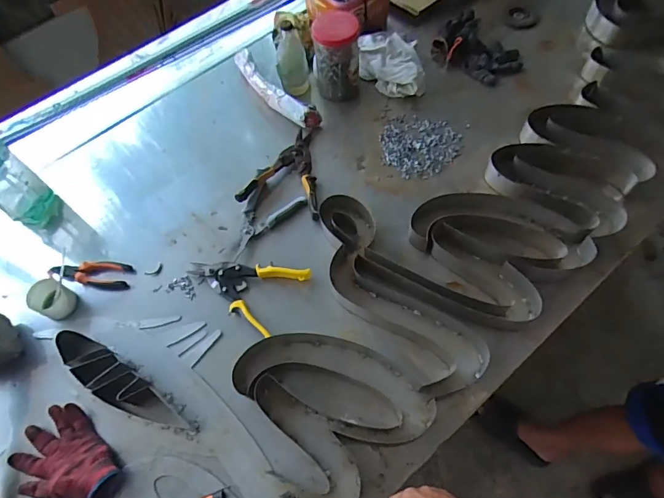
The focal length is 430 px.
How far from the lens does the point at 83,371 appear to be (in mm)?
741

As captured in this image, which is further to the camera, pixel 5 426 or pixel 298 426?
pixel 5 426

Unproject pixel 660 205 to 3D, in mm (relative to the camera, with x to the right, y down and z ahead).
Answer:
(671, -89, 882)

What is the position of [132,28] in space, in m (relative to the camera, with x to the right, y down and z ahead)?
(-0.810, -0.895, 1.752)

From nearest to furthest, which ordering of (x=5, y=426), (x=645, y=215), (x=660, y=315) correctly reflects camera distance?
(x=5, y=426) < (x=645, y=215) < (x=660, y=315)

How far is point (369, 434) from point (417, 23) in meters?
1.025

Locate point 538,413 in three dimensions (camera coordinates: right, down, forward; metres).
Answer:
(0.622, 0.496, 1.301)

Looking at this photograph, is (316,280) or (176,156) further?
(176,156)

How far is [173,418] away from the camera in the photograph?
2.343 ft

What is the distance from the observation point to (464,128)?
978 millimetres

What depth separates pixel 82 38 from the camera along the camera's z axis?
1654mm

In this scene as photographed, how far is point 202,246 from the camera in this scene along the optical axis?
0.879 metres

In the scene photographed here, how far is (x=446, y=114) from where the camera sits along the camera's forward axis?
3.304ft

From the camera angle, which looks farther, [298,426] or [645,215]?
[645,215]

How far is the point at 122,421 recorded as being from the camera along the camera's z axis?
718 mm

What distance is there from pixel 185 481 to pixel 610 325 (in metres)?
1.441

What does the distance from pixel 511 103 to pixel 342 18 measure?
0.431 metres

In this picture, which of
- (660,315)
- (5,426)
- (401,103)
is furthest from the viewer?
(660,315)

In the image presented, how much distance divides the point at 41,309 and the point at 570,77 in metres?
1.266

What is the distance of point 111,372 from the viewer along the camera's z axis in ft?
2.378

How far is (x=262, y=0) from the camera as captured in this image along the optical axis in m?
1.190

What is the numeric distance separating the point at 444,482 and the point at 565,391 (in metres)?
0.460

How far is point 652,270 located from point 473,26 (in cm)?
116.6
